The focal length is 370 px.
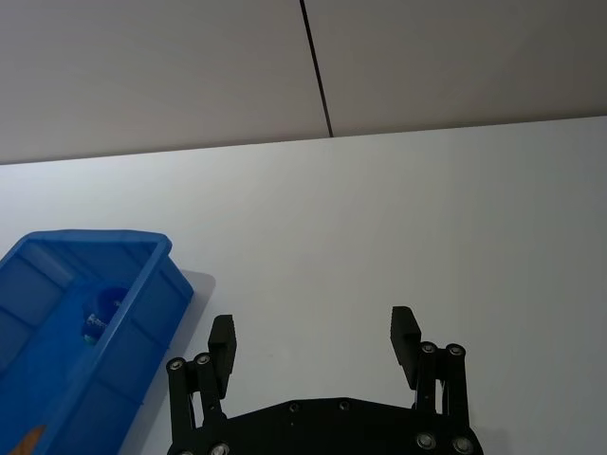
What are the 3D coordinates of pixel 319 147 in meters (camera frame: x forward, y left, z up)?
(0.475, -0.023, 0.103)

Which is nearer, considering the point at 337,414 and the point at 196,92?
the point at 337,414

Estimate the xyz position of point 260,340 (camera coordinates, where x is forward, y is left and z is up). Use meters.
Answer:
(0.313, 0.034, -0.094)

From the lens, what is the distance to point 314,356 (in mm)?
291

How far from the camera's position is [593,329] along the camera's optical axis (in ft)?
0.837

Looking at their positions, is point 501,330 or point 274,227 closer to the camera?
point 501,330

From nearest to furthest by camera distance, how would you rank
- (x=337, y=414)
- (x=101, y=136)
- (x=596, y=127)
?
(x=337, y=414) < (x=596, y=127) < (x=101, y=136)

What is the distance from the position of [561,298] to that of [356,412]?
23.8 centimetres

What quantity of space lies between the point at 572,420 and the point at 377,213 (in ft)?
0.718

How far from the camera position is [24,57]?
498 millimetres

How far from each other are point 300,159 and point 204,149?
6.20 inches

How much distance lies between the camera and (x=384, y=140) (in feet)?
1.481

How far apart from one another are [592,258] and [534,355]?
9.9cm

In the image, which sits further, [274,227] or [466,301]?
[274,227]

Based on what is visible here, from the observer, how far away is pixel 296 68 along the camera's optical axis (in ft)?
1.404

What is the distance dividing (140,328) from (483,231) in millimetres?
299

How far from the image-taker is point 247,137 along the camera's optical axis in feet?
1.714

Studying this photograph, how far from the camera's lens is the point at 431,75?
1.312ft

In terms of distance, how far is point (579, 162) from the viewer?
34.8cm

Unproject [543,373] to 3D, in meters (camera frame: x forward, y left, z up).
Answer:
(0.245, -0.161, -0.096)

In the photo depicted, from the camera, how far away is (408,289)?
31.1cm

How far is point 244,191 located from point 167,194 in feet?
0.363

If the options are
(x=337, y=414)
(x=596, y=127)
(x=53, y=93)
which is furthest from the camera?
(x=53, y=93)
